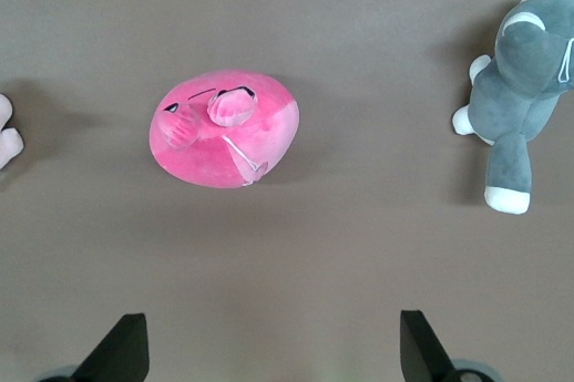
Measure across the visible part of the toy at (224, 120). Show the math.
Real size ≈ 14.2 cm
Edges: (224, 70), (224, 187)
Size in pixels = 187 - 70 = 117 px
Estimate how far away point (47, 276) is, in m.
0.683
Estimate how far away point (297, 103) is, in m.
0.615
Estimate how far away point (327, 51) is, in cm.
59.9
